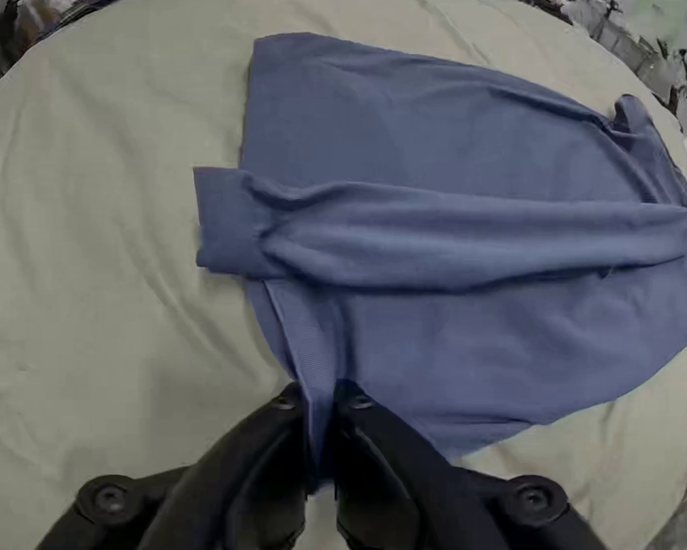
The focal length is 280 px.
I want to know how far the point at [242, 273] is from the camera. 0.142 metres
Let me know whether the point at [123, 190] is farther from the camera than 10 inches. no
